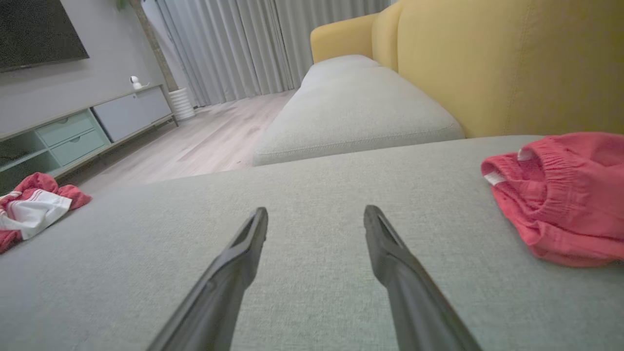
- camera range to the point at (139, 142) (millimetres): 2570
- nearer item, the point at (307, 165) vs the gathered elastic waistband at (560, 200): gathered elastic waistband at (560, 200)
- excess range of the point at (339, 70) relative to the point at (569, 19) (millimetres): 1079
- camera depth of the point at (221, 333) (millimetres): 63
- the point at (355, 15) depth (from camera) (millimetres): 2980
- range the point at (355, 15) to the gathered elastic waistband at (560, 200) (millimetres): 3627
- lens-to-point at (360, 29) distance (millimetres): 2322
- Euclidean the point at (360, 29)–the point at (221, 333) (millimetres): 2846
